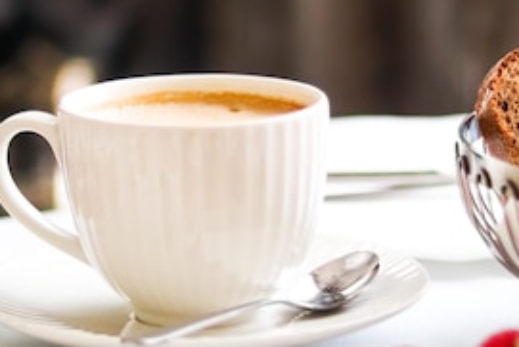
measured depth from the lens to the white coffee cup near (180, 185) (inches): 37.1
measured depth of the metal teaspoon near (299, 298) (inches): 38.6
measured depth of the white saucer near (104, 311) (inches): 39.1
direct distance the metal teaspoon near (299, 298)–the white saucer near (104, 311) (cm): 7.1
